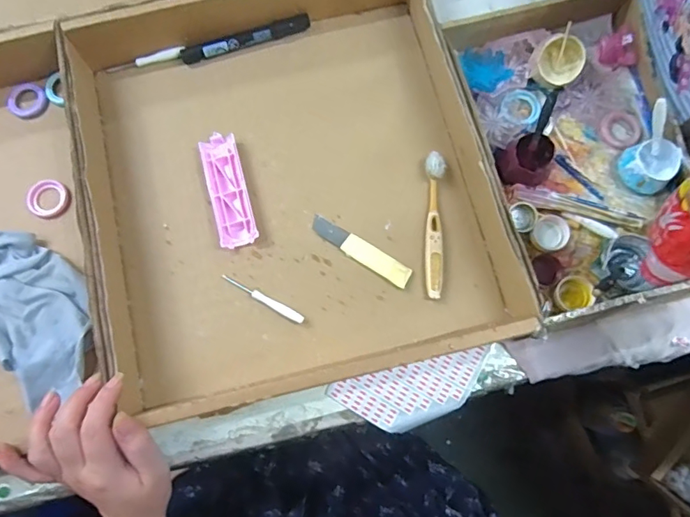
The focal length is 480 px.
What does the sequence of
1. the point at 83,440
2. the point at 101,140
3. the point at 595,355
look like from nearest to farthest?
the point at 83,440 < the point at 595,355 < the point at 101,140

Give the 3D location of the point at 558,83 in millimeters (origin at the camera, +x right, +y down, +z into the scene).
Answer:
(203, -166, 473)

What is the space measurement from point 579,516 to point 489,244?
3.070 feet

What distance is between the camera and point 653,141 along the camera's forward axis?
0.440m

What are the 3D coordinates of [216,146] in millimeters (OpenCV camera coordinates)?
(-124, -107, 463)

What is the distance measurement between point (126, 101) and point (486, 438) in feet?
3.365

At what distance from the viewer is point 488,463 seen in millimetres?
1122

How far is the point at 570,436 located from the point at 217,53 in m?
0.899

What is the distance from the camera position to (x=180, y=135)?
1.564ft

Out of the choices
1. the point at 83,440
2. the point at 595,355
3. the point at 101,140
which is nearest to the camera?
the point at 83,440

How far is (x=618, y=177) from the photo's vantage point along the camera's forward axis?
18.26 inches

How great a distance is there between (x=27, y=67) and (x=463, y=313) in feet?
1.595

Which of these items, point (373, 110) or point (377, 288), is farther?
point (373, 110)

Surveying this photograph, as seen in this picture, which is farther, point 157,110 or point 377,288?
point 157,110

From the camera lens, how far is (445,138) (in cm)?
47.7

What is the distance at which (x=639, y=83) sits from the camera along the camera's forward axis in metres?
0.490

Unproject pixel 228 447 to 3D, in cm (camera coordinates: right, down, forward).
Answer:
(-10.2, 16.5, 40.8)

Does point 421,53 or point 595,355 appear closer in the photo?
point 595,355

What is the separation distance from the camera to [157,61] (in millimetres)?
496

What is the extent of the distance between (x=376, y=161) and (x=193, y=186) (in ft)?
0.586

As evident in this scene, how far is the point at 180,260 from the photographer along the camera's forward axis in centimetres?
44.5

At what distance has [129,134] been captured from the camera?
1.579ft

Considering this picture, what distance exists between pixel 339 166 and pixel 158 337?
0.764 feet
